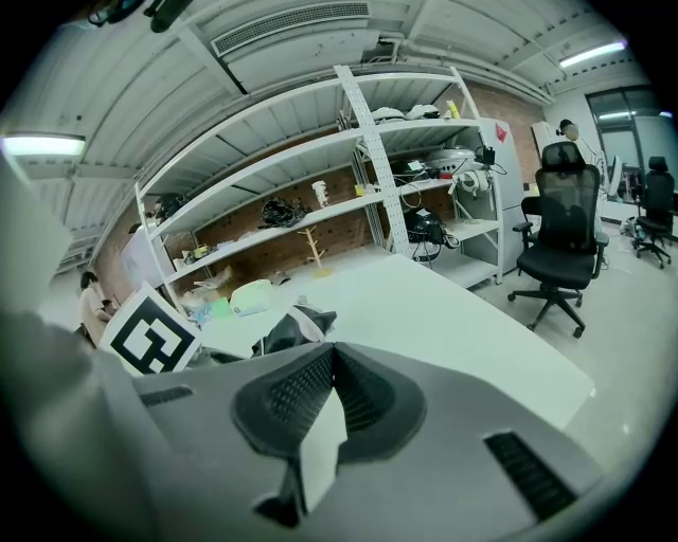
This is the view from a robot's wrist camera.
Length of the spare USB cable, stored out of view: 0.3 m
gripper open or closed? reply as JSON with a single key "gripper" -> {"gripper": "closed"}
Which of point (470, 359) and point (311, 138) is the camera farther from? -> It would be point (311, 138).
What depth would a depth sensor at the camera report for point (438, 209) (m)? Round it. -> Around 1.6 meters.
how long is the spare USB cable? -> 0.3 m
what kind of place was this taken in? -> An indoor workshop or lab
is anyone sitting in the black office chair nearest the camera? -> No, that chair is empty.
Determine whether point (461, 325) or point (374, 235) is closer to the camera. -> I'd say point (461, 325).
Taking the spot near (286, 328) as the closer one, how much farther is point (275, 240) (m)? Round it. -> 1.4 meters more distance.
